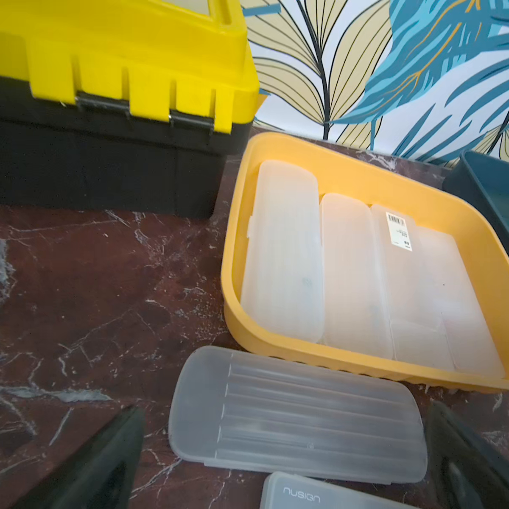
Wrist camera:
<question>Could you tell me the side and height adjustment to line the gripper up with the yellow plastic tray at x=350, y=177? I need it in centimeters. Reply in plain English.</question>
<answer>9.0 cm to the right and 0.1 cm up in the end effector's frame.</answer>
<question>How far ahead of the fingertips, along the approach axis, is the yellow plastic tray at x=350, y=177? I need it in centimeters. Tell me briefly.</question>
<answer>The yellow plastic tray at x=350, y=177: 31.9 cm.</answer>
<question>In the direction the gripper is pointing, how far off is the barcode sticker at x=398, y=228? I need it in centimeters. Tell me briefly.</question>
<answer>About 29.8 cm.</answer>
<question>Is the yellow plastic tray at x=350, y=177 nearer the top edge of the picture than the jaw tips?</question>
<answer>Yes.</answer>
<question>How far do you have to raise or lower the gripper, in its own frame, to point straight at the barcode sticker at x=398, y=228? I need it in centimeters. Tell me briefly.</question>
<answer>Shift 6.0 cm down.</answer>
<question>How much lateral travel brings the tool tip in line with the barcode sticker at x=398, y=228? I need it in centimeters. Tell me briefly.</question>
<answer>Estimate: 15.8 cm to the right.</answer>
